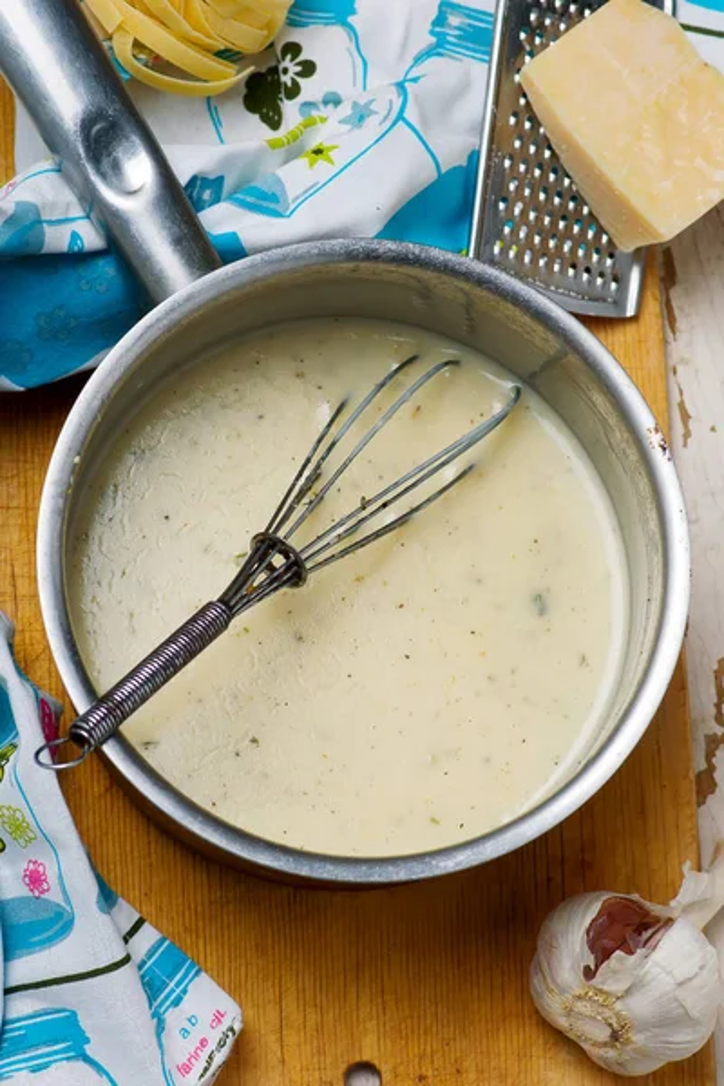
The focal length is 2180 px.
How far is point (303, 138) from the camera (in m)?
0.71
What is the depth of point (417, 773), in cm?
63.9
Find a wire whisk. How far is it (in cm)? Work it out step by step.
Location: (285, 551)
Endpoints: (46, 768), (516, 388)
Size in pixels = √((516 - 46)² + (768 - 388)²) = 604 px
True size ≈ 17.5 cm
Depth = focal length × true size / size in pixels = 2180 × 17.5 / 604 = 63.2 cm
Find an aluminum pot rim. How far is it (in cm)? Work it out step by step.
Location: (299, 858)
Endpoints: (196, 283), (527, 842)
Size in pixels = √((527 - 196)² + (842 - 283)²) = 650 px
True size ≈ 18.1 cm
Depth = focal length × true size / size in pixels = 2180 × 18.1 / 650 = 60.7 cm
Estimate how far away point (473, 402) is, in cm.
68.0
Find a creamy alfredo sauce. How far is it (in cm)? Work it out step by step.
Location: (375, 630)
Endpoints: (109, 457), (587, 733)
Size in pixels = √((587 - 109)² + (733 - 457)²) = 552 px
True size ≈ 16.4 cm
Depth = focal length × true size / size in pixels = 2180 × 16.4 / 552 = 64.8 cm
